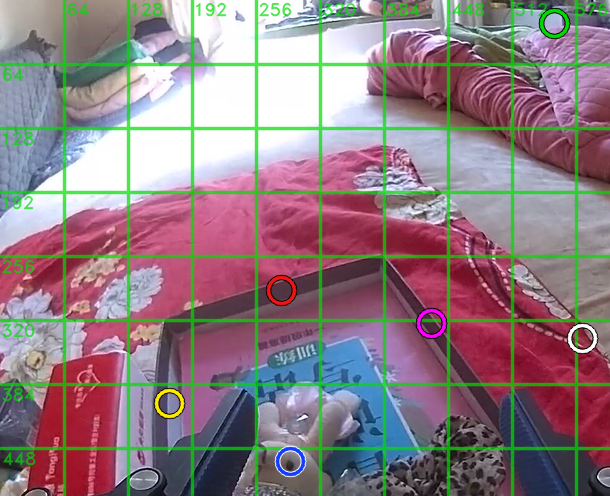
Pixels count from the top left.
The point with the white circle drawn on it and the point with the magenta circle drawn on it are 12.9 centimeters apart.
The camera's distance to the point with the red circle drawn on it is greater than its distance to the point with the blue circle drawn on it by 17.7 centimeters.
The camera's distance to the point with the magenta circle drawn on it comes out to 31.2 centimeters.
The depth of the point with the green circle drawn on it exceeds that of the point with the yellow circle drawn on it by 163.8 centimeters.
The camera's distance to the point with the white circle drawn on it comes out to 27.5 centimeters.
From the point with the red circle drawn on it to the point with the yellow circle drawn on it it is 14.9 centimeters.
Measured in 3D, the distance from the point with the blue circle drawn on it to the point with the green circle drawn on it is 275.3 centimeters.
